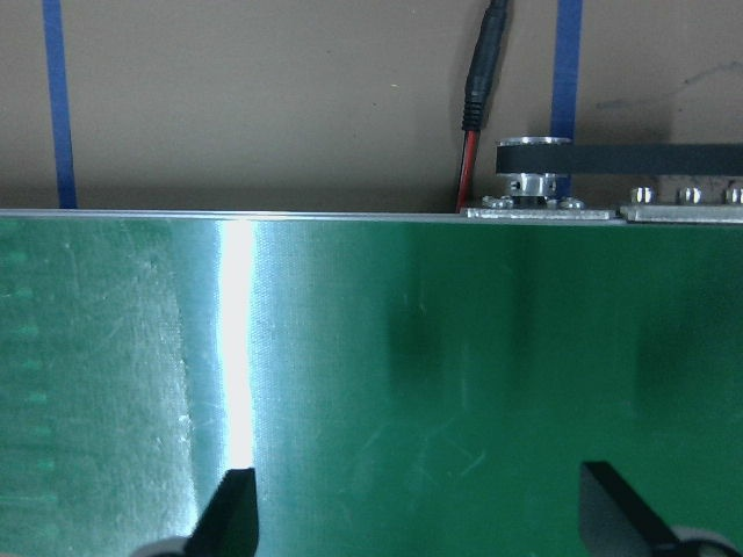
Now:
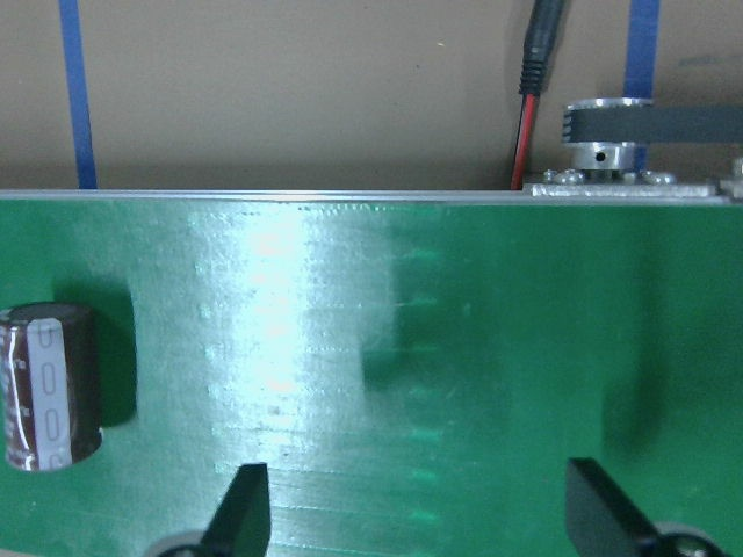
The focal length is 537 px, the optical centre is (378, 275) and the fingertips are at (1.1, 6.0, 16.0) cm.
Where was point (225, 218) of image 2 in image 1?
[202, 236]
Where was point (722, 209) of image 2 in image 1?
[621, 229]
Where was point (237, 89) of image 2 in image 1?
[211, 120]
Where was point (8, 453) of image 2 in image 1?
out of view
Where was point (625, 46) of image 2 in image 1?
[550, 91]
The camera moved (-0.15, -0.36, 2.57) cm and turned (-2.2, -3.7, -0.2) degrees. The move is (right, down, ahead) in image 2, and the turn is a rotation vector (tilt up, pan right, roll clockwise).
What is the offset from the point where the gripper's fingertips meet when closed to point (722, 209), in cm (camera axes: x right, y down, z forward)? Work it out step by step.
Match in image 1: (621, 229)
Lens distortion: small
Without the rotation = (621, 229) rotated by (2.2, 3.7, 0.2) degrees = (665, 207)
Shift in x = 665 - 722 = -57 px
Pixels from centre = 665 - 378 = 287 px
Depth = (focal length · move right - pixels from centre · move ahead) / shift = (537 · (-0.15) - 287 · 2.57) / (-57) = (-80.55 - 737.59) / (-57) = -818.14 / (-57) = 14.4 cm
Right of the camera = (x - centre x) · depth / focal length = (722 - 378) · 14.4 / 537 = 9.2 cm
Down from the camera = (y - centre y) · depth / focal length = (209 - 275) · 14.4 / 537 = -1.8 cm
Offset = (right, down, depth) - fingertips = (9.2, -1.8, 14.4) - (1.1, 6.0, 16.0) = (8.1, -7.8, -1.6) cm
Between the fingers? no
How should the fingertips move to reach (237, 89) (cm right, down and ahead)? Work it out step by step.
Match in image 1: (211, 120)
Lens distortion: small
Without the rotation = (211, 120) rotated by (2.2, 3.7, 0.2) degrees = (247, 100)
Shift in y = 100 - 89 = 11 px
Pixels from centre = 100 - 275 = -175 px
Depth = (focal length · move down - pixels from centre · move ahead) / shift = (537 · (-0.36) - (-175) · 2.57) / 11 = (-193.32 - (-449.75)) / 11 = 256.43 / 11 = 23.3 cm
Right of the camera = (x - centre x) · depth / focal length = (237 - 378) · 23.3 / 537 = -6.1 cm
Down from the camera = (y - centre y) · depth / focal length = (89 - 275) · 23.3 / 537 = -8.1 cm
Offset = (right, down, depth) - fingertips = (-6.1, -8.1, 23.3) - (1.1, 6.0, 16.0) = (-7.2, -14.1, 7.3) cm
Between the fingers? no
